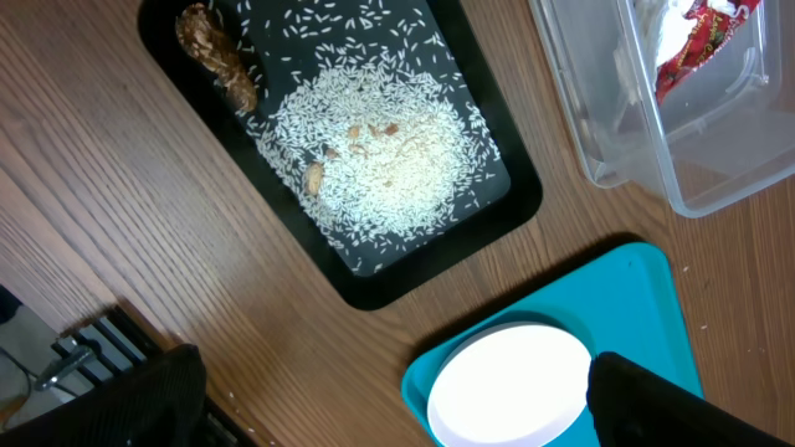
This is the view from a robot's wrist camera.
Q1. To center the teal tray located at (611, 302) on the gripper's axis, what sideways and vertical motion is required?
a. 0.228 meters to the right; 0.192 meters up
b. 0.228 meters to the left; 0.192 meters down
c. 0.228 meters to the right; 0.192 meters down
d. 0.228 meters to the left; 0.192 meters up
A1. c

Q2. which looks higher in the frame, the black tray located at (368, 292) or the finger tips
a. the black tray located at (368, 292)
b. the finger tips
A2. a

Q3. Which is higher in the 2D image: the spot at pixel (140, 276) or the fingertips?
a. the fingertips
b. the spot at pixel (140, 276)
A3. b

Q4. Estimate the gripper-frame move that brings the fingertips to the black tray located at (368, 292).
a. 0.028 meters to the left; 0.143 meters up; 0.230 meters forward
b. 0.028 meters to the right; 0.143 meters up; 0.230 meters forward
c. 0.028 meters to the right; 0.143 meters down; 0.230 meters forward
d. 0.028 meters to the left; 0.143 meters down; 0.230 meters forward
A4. d

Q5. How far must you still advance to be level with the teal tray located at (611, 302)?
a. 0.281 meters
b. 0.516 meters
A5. a

